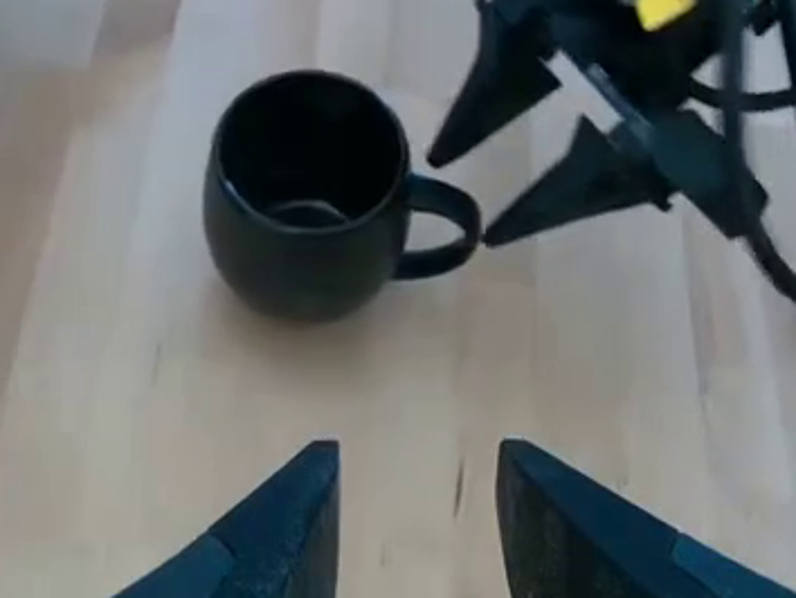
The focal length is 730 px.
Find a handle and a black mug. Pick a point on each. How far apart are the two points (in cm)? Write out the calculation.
Handle: at (435, 198), depth ≈ 34.4 cm
Black mug: at (313, 196), depth ≈ 38.4 cm
Gap across the image ≈ 6.0 cm
Depth gap = 38.4 - 34.4 = 4.0 cm
Total distance = sqrt(gap across the image^2 + depth gap^2) = sqrt(6.0^2 + 4.0^2) = 7.2 cm
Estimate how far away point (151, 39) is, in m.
0.465
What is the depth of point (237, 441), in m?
0.374
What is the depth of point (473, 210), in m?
0.358
